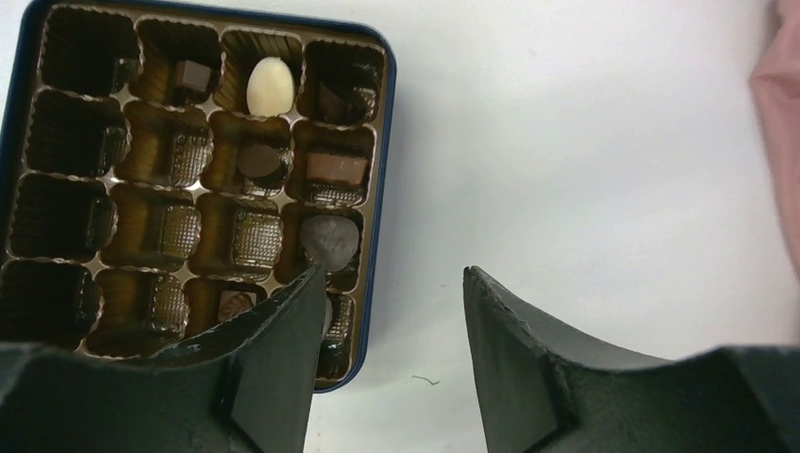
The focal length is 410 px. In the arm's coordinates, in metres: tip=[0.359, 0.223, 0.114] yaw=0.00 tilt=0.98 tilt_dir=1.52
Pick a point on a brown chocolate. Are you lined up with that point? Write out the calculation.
Brown chocolate: at (331, 169)
Where the gripper would land if lowered vertically: (381, 270)
Gap right in the picture ≈ -0.030 m
Gap up in the picture ≈ 0.057 m
Picture right, in the arm's axes = (cos(yaw), sin(yaw)) = (cos(0.00), sin(0.00)) = (1.000, 0.000)
Picture up, in the arm's axes = (-sin(yaw), cos(yaw)) = (0.000, 1.000)
Move = gap right × picture right + gap up × picture up = -0.030 × (1.000, 0.000) + 0.057 × (0.000, 1.000) = (-0.030, 0.057) m
Target = tip + move = (0.359, 0.223) + (-0.030, 0.057) = (0.329, 0.280) m
Length of the move = √((-0.030)² + 0.057²) = 0.064 m
Lined up (within 0.02 m)? 0.064 ≥ 0.02, so no
